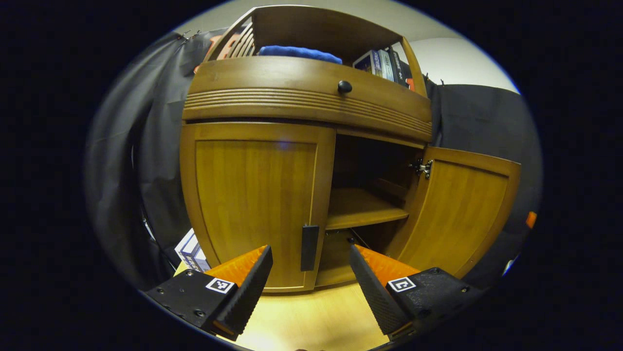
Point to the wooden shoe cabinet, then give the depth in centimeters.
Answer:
(302, 98), 21.1 centimeters

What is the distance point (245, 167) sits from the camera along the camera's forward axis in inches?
8.78

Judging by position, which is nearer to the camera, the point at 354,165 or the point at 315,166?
the point at 315,166

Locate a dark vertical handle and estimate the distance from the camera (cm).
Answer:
(309, 241), 27.2 cm

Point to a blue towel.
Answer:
(294,51)

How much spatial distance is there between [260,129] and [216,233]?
8.97 inches

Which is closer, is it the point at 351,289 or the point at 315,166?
the point at 315,166

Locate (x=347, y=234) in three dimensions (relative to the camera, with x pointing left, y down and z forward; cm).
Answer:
(-16.9, 31.2, 68.3)

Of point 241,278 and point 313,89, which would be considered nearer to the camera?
point 241,278

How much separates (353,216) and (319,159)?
7.46 inches

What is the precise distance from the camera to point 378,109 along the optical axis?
0.241 m

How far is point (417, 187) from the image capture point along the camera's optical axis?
1.106 ft

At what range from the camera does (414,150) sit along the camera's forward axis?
34.3 centimetres

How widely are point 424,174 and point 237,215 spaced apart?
0.419 meters

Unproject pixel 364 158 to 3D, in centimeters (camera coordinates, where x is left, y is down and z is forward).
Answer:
(-20.7, -8.1, 58.0)

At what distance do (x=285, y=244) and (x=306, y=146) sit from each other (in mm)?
215

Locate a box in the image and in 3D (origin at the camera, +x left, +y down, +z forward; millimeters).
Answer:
[191, 249], at (297, 204, 257)

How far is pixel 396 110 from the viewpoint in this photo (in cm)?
24.8

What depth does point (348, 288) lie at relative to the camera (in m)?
0.427

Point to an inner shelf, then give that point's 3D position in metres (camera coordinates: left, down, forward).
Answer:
(363,209), at (-0.136, 0.098, 0.386)

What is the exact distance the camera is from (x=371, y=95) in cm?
23.0

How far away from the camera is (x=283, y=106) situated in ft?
0.681

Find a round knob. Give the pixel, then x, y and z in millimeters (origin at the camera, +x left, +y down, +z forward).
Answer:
(345, 87), at (-54, -164, 208)
